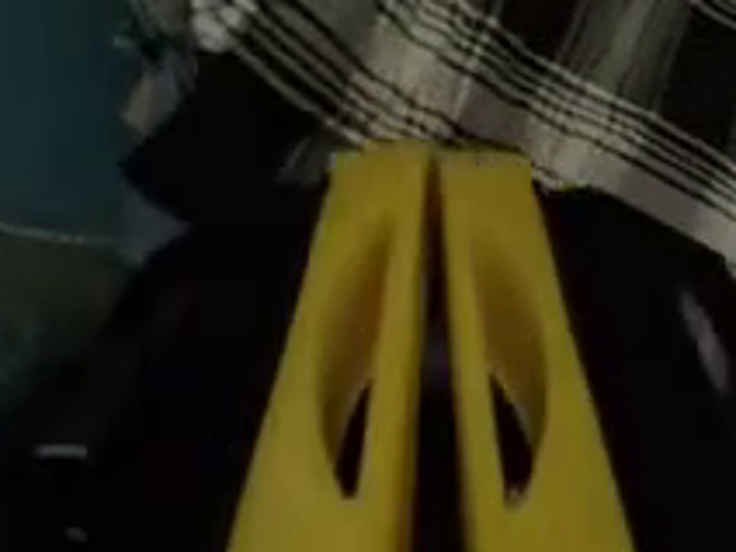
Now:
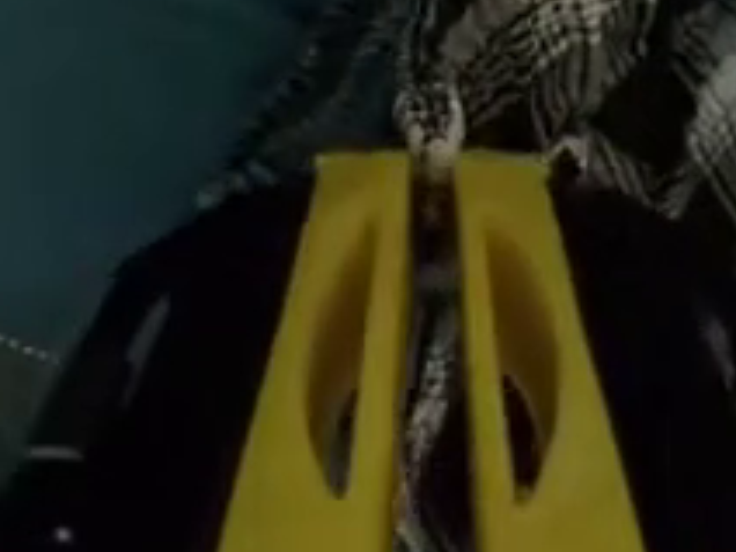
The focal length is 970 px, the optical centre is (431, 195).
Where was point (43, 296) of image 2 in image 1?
[22, 175]
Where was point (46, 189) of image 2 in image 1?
[0, 78]
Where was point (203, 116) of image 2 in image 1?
out of view
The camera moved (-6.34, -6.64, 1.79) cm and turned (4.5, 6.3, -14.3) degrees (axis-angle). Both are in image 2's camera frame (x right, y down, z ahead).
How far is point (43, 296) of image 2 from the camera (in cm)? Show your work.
In image 1: (22, 175)
Lens distortion: too large to triangulate
Depth ≈ 36.1 cm
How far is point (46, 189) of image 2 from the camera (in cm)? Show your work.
In image 1: (0, 78)
Lens distortion: too large to triangulate
Depth ≈ 35.3 cm
